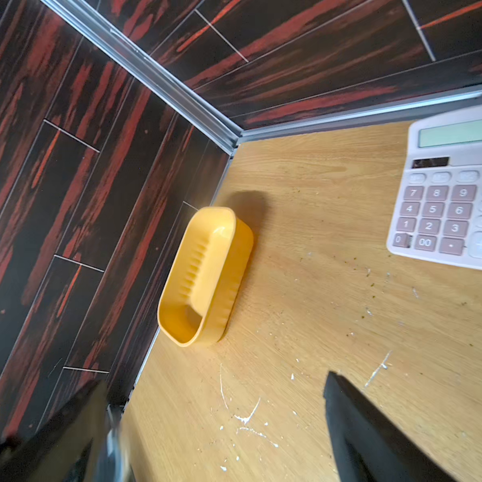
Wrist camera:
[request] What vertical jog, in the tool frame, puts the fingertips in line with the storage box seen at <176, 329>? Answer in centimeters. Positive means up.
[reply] -28.9
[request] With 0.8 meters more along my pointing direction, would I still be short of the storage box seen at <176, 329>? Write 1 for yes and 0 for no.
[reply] 0
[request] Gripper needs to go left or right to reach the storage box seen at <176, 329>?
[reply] left
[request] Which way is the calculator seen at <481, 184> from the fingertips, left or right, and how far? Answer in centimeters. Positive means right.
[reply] 26.2
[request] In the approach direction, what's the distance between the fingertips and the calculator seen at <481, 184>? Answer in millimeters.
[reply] 195
